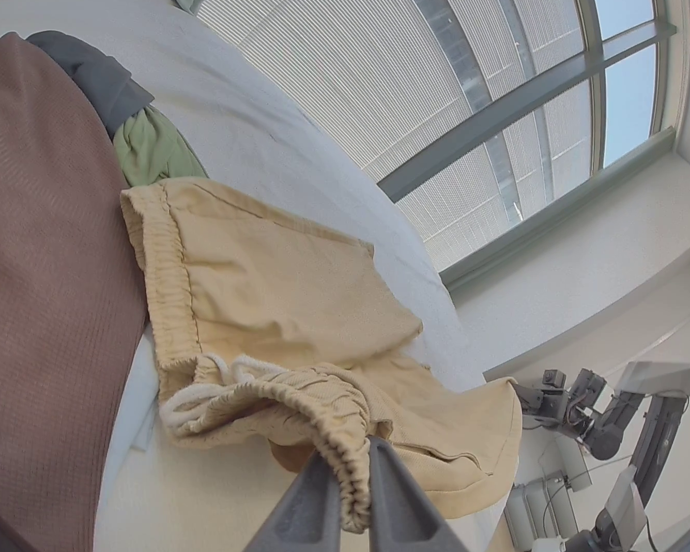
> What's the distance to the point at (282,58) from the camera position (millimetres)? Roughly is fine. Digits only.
913
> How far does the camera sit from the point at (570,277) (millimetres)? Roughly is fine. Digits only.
1637
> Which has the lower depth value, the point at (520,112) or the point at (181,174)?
point at (181,174)
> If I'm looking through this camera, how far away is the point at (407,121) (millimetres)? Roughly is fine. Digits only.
1285
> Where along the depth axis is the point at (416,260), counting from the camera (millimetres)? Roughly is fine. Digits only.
1091
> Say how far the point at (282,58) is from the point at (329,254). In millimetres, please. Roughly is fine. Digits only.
1025
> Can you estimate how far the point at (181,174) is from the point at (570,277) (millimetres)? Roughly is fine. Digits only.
2325
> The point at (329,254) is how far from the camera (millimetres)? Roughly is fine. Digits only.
406
